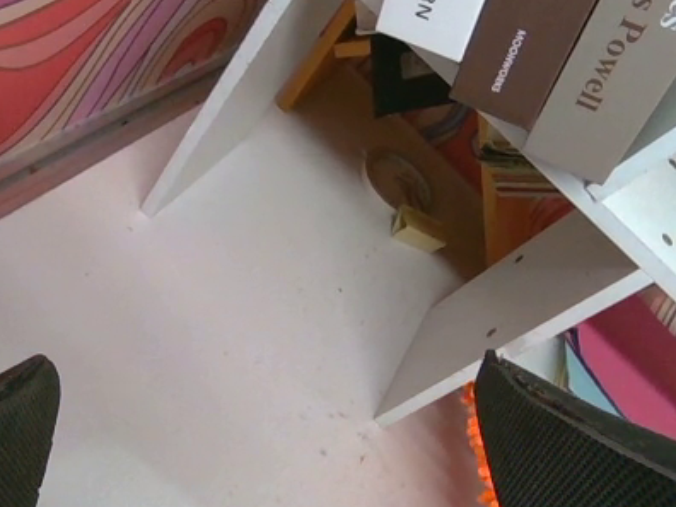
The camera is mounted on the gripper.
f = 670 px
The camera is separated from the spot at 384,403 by 0.541m.
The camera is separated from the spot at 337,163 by 0.694m.
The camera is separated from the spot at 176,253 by 0.511m.
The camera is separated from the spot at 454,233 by 0.746m.
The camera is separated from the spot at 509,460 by 0.127m.
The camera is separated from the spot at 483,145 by 0.577m.
